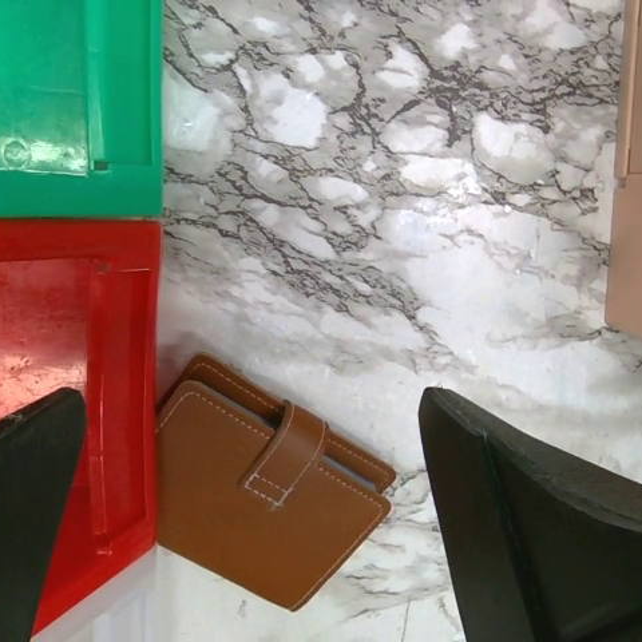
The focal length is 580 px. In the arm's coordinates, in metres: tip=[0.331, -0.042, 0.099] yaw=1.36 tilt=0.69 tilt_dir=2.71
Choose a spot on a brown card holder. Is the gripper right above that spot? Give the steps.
Brown card holder: pixel (274, 502)
Where the gripper would land: (222, 332)
Error right in the image ≈ 0.018 m
Error up in the image ≈ -0.066 m
Image right, in the arm's axes = (cos(yaw), sin(yaw)) = (cos(1.36), sin(1.36)) = (0.209, 0.978)
Image up, in the arm's axes = (-sin(yaw), cos(yaw)) = (-0.978, 0.209)
Move = error right × image right + error up × image up = 0.018 × (0.209, 0.978) + (-0.066) × (-0.978, 0.209) = (0.068, 0.004) m
New position = tip + move = (0.331, -0.042) + (0.068, 0.004) = (0.399, -0.038) m
Distance to move = √(0.068² + 0.004²) = 0.068 m
Lined up (within 0.02 m)? 0.068 ≥ 0.02, so no
